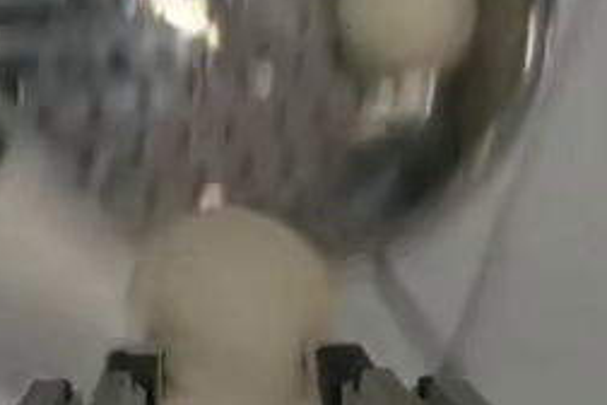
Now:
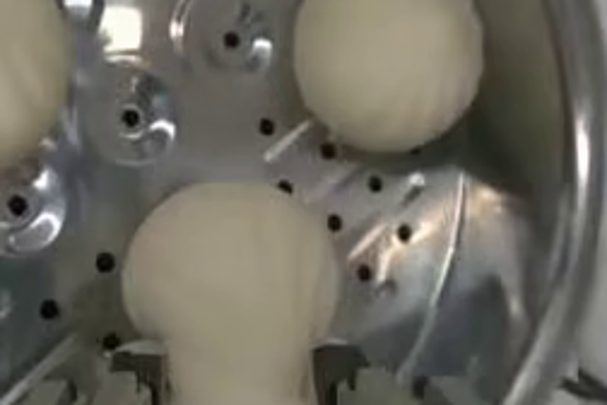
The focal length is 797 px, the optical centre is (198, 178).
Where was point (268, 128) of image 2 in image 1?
[307, 24]
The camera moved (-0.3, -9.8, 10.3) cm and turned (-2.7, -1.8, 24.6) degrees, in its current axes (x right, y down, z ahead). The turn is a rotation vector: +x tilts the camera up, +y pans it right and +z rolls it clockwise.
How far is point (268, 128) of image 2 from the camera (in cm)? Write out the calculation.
Match in image 1: (307, 24)
Lens distortion: small
Corrected for the turn = (307, 24) rotated by (2.7, 1.8, -24.6) degrees = (250, -52)
Disparity in y = -52 - 128 = -180 px
Pixels from centre = -52 - 178 = -230 px
Depth = (focal length * move down - pixels from centre * move ahead) / disparity = (797 * (-9.8) - (-230) * 10.3) / (-180) = (-7810.6 - (-2369)) / (-180) = -5441.6 / (-180) = 30.2 cm
